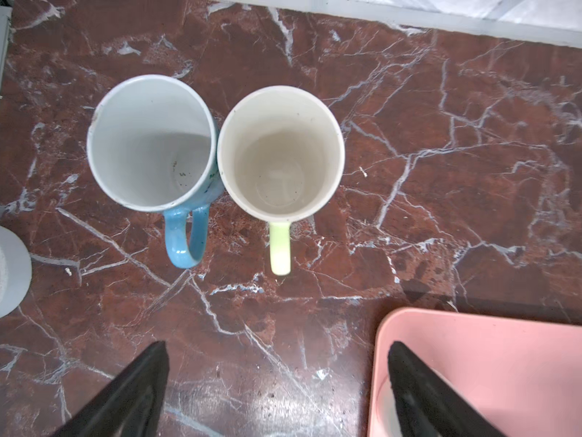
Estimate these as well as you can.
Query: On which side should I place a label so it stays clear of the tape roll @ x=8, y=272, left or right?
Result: right
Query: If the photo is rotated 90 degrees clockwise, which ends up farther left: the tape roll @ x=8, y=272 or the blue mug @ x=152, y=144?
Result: the tape roll
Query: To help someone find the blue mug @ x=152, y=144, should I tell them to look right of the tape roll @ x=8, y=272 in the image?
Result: yes
